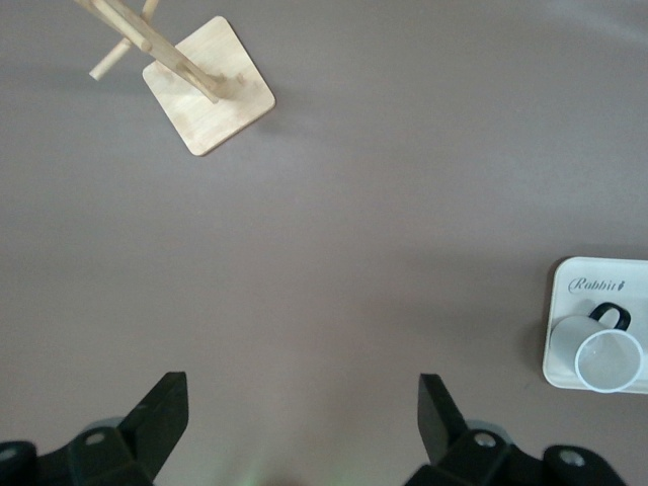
the surface at 413,129 ↔ the surface at 115,427 distance ... 0.589m.
the surface at 503,111 camera depth ... 0.604m.
measured depth of the surface at 115,427 ... 0.113m.
